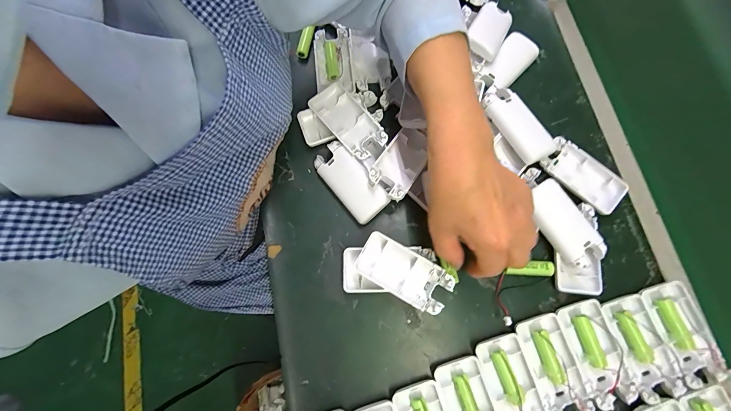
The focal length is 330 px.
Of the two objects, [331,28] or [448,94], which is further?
[331,28]

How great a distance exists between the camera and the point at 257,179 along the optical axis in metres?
0.310

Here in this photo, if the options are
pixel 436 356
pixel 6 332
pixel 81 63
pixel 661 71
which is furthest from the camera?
pixel 661 71

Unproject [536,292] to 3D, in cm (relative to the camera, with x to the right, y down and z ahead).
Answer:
(18.2, 9.2, 34.6)

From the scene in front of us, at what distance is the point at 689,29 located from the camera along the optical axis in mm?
454

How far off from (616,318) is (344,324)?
277mm

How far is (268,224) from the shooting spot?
0.363m

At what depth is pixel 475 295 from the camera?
345mm

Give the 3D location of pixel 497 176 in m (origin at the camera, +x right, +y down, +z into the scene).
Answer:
(0.107, -0.023, 0.265)

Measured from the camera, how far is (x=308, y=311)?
1.116 feet

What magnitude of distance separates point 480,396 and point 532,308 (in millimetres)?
105

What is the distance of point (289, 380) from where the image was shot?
1.069 feet

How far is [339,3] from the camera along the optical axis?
0.257 meters

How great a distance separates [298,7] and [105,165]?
17.4 centimetres

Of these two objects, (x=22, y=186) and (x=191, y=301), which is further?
(x=191, y=301)

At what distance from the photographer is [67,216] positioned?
7.57 inches

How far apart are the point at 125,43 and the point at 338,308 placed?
10.82 inches

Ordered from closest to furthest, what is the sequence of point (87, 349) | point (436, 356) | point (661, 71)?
point (436, 356), point (661, 71), point (87, 349)

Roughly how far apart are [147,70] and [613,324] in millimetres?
447

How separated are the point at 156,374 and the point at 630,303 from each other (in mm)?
1173

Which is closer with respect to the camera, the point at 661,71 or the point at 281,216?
the point at 281,216

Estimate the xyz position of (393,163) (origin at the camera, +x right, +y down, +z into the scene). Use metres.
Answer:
(0.031, -0.046, 0.362)

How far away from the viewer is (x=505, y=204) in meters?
0.263
